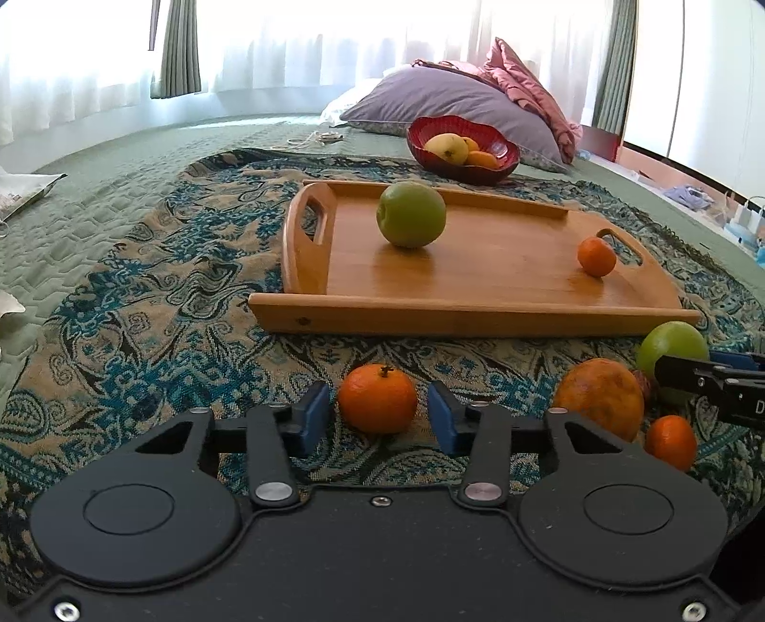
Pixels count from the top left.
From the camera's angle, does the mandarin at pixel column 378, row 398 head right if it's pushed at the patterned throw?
No.

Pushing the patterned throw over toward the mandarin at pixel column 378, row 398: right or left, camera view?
Right.

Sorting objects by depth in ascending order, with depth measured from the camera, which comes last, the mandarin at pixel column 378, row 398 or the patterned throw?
The patterned throw.

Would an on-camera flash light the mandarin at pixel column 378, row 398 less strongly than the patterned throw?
No.

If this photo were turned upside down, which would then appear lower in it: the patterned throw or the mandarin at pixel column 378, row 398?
The patterned throw.

